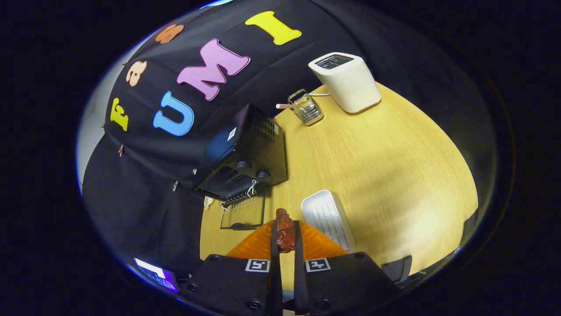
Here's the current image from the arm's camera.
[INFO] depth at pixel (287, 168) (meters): 0.45
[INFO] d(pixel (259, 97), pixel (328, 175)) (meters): 0.63
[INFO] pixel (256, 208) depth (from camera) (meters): 0.45
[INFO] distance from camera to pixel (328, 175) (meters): 0.34
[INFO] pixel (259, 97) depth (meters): 0.70
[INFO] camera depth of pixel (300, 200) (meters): 0.36
